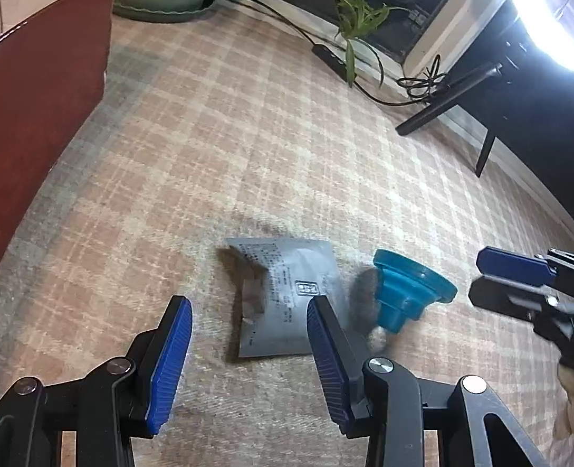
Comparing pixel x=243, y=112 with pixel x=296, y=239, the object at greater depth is pixel x=243, y=112.
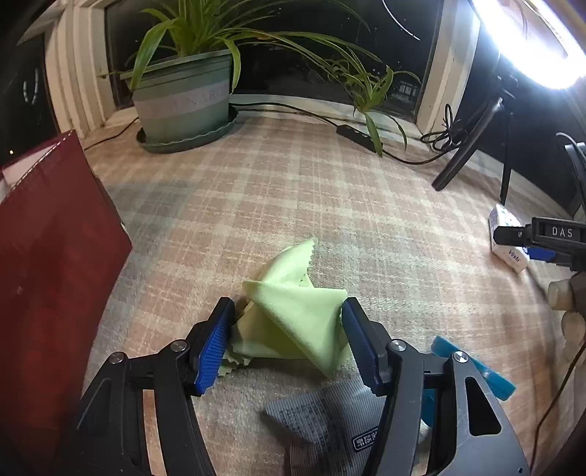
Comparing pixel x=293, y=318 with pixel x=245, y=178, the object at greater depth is pixel x=245, y=178.
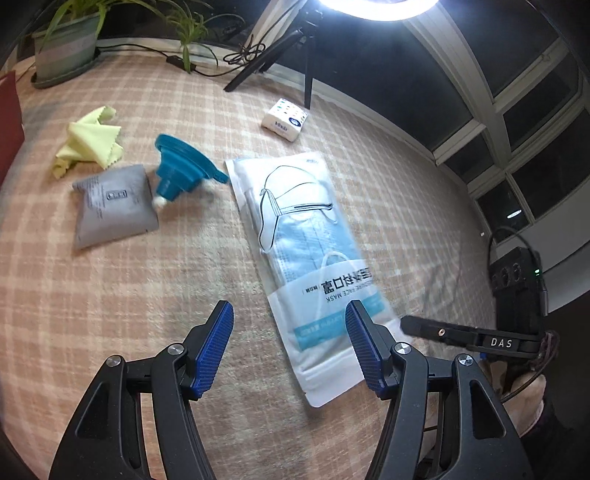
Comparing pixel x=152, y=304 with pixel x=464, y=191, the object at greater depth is pixel x=464, y=191.
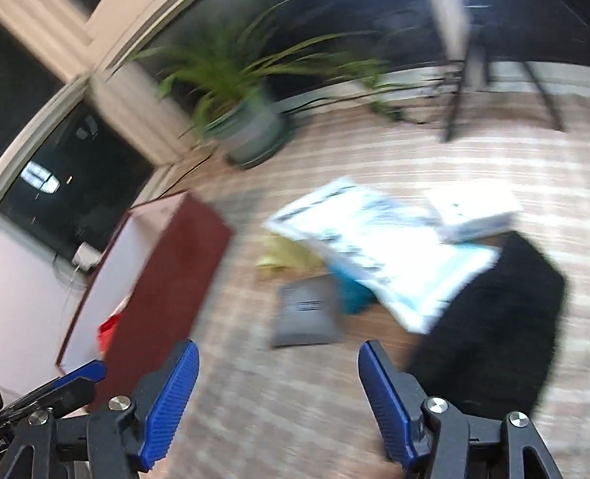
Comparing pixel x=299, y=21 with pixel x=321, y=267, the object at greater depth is pixel x=299, y=21.
